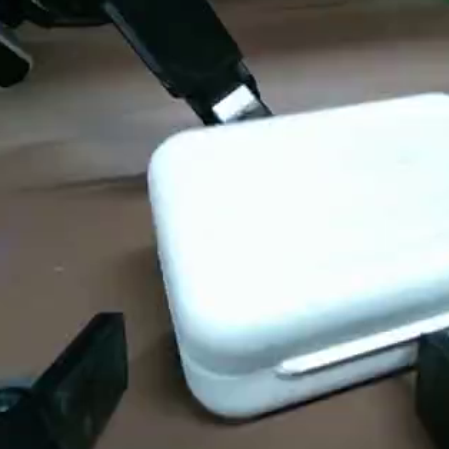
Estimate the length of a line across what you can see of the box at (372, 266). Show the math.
Real size: about 7.8 cm
Edge pixels: (340, 107), (393, 370)
Size in pixels = sqrt((393 - 340)^2 + (370 - 107)^2) = 268 px
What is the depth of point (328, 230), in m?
0.14
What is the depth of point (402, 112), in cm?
17.6
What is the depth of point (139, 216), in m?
0.23
